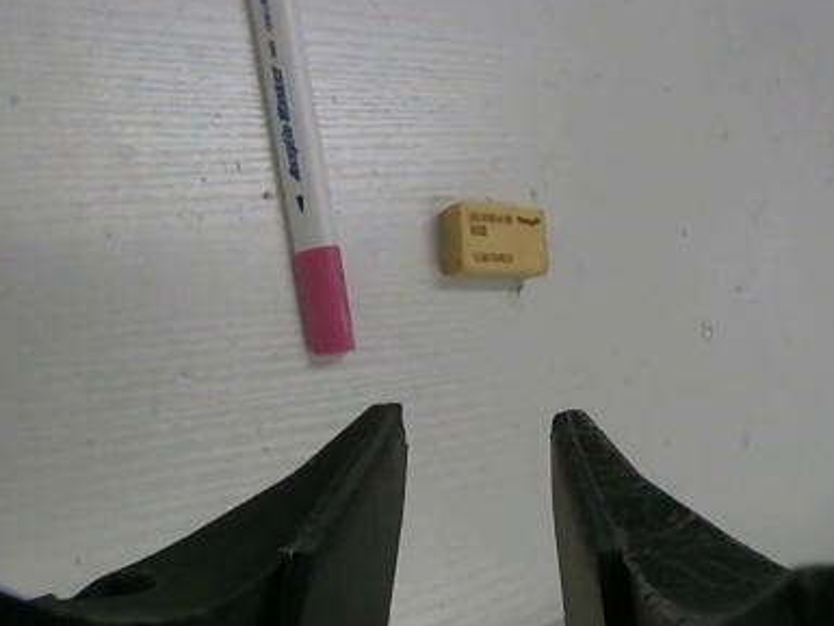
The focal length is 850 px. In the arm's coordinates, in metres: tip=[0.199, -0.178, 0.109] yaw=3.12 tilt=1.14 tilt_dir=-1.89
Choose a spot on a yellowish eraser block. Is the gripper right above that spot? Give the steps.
Yellowish eraser block: pixel (490, 239)
Going straight down, the gripper lands at: (285, 444)
Error right in the picture ~ 0.058 m
Error up in the picture ~ 0.064 m
Picture right, in the arm's axes = (cos(yaw), sin(yaw)) = (cos(3.12), sin(3.12)) = (-1.000, 0.022)
Picture up, in the arm's axes = (-sin(yaw), cos(yaw)) = (-0.022, -1.000)
Move = error right * picture right + error up * picture up = 0.058 * (-1.000, 0.022) + 0.064 * (-0.022, -1.000) = (-0.059, -0.063) m
Target = tip + move = (0.199, -0.178) + (-0.059, -0.063) = (0.140, -0.241) m
Distance to move = sqrt((-0.059)**2 + (-0.063)**2) = 0.086 m
Lined up (within 0.02 m)? 0.086 >= 0.02, so no
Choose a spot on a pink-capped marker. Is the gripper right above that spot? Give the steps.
Pink-capped marker: pixel (317, 261)
Going straight down, the gripper lands at: (285, 444)
Error right in the picture ~ 0.004 m
Error up in the picture ~ 0.051 m
Picture right, in the arm's axes = (cos(yaw), sin(yaw)) = (cos(3.12), sin(3.12)) = (-1.000, 0.022)
Picture up, in the arm's axes = (-sin(yaw), cos(yaw)) = (-0.022, -1.000)
Move = error right * picture right + error up * picture up = 0.004 * (-1.000, 0.022) + 0.051 * (-0.022, -1.000) = (-0.005, -0.051) m
Target = tip + move = (0.199, -0.178) + (-0.005, -0.051) = (0.194, -0.229) m
Distance to move = sqrt((-0.005)**2 + (-0.051)**2) = 0.051 m
Lined up (within 0.02 m)? 0.051 >= 0.02, so no
